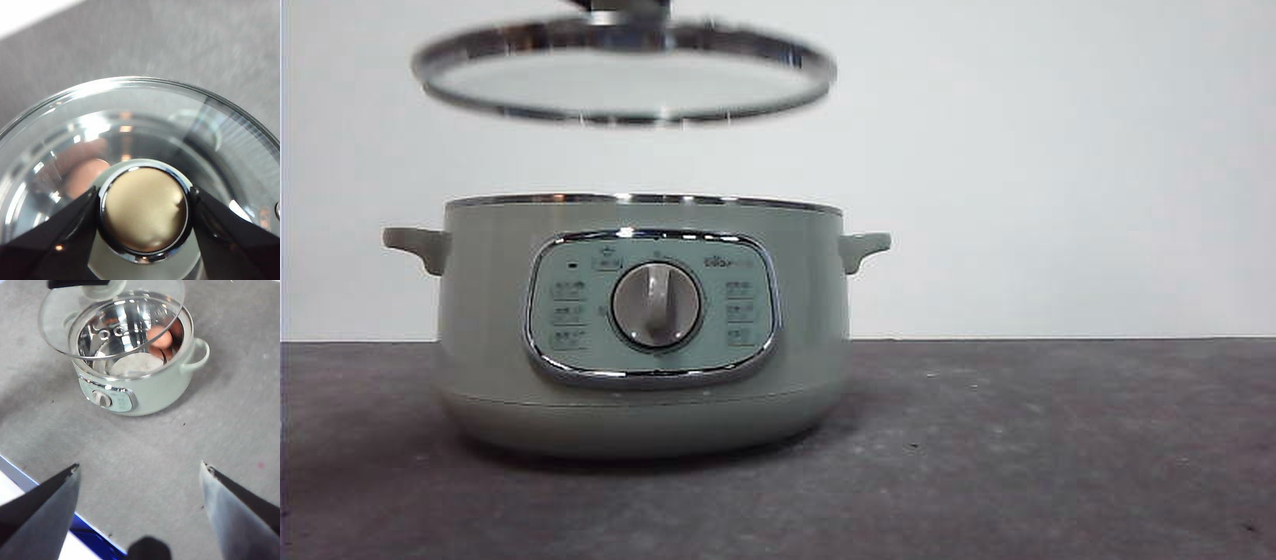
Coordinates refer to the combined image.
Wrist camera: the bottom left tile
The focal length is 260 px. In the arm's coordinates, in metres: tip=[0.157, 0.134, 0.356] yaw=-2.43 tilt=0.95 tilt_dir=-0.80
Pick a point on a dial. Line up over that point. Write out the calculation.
Dial: pixel (103, 399)
Where the gripper would land: (160, 551)
Offset right in the picture ≈ -0.094 m
Offset up in the picture ≈ 0.233 m
Picture right, in the arm's axes = (cos(yaw), sin(yaw)) = (cos(-2.43), sin(-2.43)) = (-0.757, -0.653)
Picture up, in the arm's axes = (-sin(yaw), cos(yaw)) = (0.653, -0.757)
Move = offset right × picture right + offset up × picture up = -0.094 × (-0.757, -0.653) + 0.233 × (0.653, -0.757) = (0.223, -0.115) m
Target = tip + move = (0.157, 0.134) + (0.223, -0.115) = (0.380, 0.019) m
Distance to move = √(0.223² + (-0.115)²) = 0.251 m
Lined up already (within 0.02 m)? 0.251 ≥ 0.02, so no
